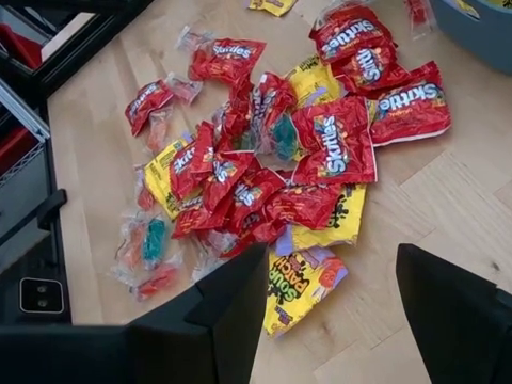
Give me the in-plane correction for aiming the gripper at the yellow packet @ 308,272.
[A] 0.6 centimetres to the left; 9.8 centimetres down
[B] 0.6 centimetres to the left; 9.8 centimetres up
A
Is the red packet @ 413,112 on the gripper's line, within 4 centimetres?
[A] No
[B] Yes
A
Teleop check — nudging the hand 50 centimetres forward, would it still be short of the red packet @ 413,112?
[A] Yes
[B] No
B
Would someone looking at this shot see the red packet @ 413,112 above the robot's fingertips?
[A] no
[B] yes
B
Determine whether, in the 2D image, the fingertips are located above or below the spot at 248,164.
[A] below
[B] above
A
